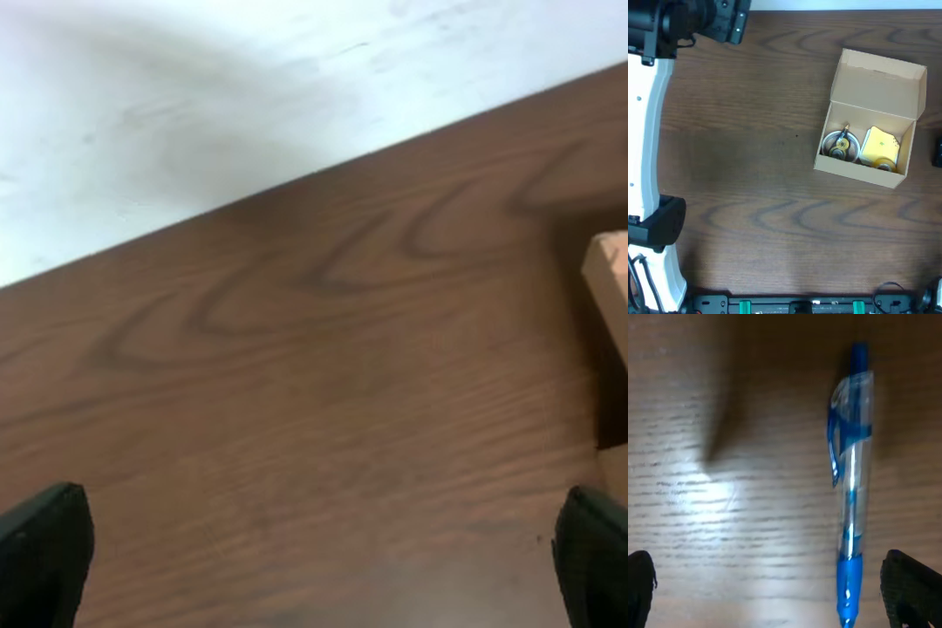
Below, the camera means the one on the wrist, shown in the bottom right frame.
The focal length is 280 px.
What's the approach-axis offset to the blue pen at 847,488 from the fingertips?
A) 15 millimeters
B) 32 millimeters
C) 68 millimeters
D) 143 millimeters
B
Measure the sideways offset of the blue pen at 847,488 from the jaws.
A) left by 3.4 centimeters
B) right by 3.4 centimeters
B
